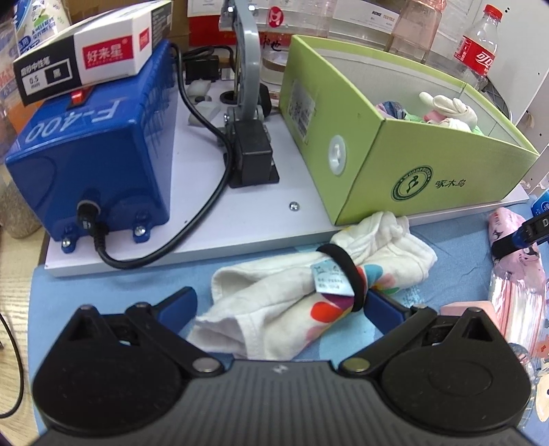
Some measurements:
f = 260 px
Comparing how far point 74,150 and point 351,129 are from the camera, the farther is point 351,129.
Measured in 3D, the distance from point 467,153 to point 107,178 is 231 mm.
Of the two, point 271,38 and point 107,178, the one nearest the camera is point 107,178.
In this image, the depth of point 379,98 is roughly 264 mm.
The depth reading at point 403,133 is 116 mm.
